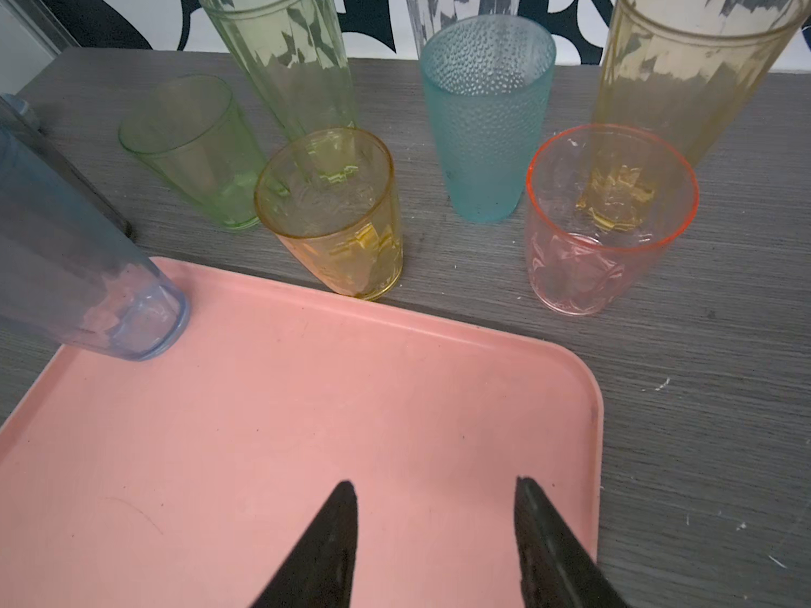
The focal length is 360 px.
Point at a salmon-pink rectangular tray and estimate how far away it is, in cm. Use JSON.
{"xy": [152, 481], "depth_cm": 22.9}
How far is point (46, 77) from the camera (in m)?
0.492
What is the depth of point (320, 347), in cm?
25.9
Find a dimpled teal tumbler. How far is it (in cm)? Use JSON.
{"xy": [486, 61], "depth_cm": 23.9}
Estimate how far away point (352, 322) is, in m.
0.265
